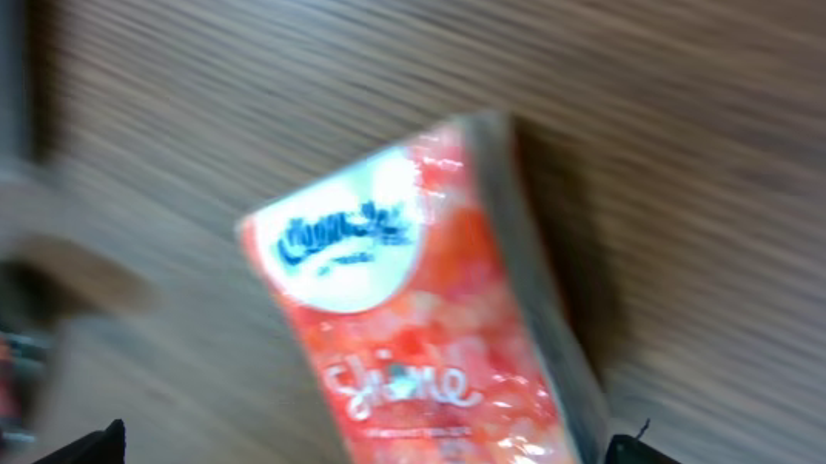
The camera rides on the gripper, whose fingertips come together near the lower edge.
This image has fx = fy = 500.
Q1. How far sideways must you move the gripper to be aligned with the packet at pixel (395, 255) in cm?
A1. 0.6 centimetres to the right.

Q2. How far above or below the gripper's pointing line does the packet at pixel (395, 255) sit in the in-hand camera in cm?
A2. 3.9 centimetres up.

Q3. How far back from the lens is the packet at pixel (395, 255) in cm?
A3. Around 8.5 centimetres.

